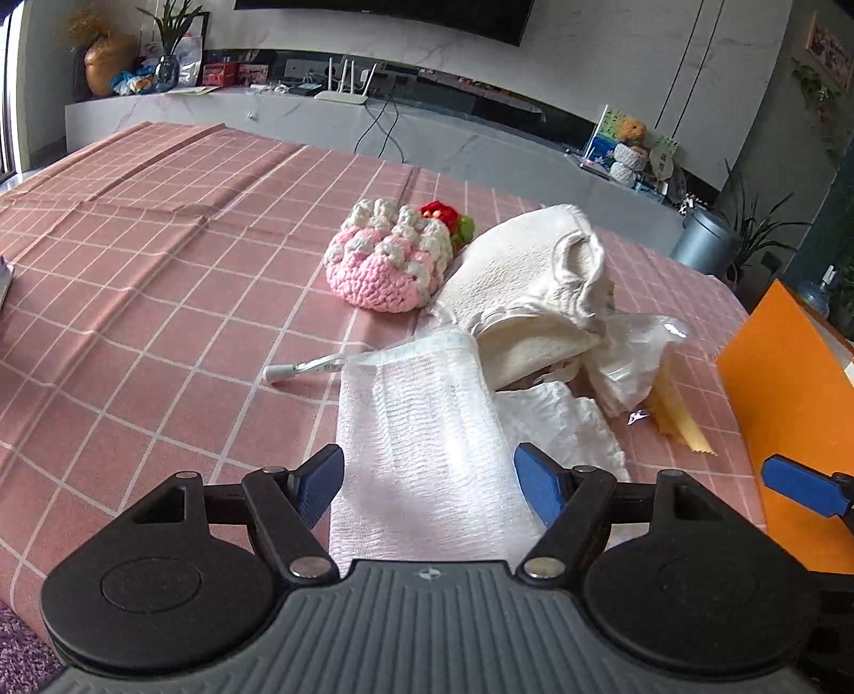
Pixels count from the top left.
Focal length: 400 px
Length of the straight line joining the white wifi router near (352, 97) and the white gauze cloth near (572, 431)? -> 155.1cm.
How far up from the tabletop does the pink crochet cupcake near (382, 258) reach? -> 4.2cm.
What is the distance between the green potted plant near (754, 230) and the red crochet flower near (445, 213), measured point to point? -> 208.8cm.
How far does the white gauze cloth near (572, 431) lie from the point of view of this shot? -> 19.4cm.
